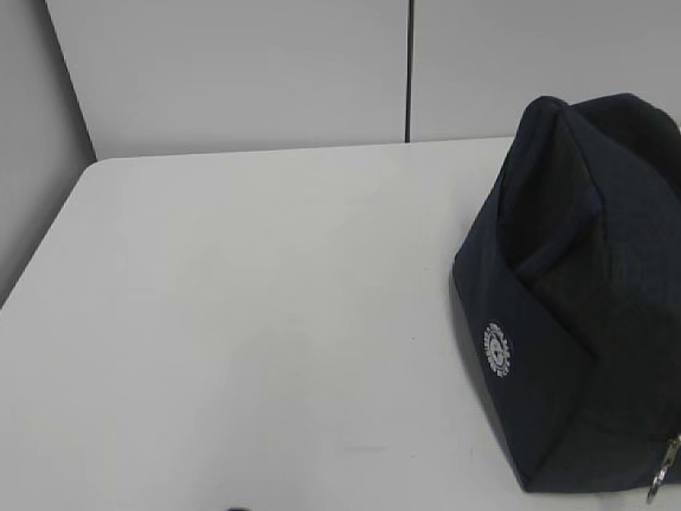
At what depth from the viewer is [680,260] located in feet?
0.901

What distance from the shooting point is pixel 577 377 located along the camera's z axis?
30.2cm

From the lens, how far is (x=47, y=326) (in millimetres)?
467

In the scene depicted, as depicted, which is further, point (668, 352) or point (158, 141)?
point (158, 141)

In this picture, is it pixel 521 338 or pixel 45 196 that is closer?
pixel 521 338

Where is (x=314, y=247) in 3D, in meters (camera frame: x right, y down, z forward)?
(-0.023, -0.007, 0.523)

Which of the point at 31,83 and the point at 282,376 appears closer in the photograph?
the point at 282,376

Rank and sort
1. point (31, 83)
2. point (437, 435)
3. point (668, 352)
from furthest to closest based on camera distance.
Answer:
point (31, 83) > point (437, 435) > point (668, 352)

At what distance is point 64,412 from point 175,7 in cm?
40.8

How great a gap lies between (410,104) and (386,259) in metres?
0.255

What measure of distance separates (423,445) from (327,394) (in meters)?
0.075

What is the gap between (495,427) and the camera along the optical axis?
39.3 cm

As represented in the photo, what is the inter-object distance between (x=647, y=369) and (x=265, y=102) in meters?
0.504

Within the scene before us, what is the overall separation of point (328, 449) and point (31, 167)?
448mm

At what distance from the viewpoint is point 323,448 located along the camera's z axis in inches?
15.13

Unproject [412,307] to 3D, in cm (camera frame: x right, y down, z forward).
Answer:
(5.8, 4.2, 46.8)

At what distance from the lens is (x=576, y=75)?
0.668 m

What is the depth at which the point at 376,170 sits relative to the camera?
1.984ft

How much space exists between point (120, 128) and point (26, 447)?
0.401 metres

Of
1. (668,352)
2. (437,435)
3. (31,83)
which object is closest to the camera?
(668,352)

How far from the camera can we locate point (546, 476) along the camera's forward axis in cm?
34.1

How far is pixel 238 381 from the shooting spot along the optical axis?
16.66 inches

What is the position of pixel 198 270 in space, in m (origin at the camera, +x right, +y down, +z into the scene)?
(-0.123, 0.013, 0.506)
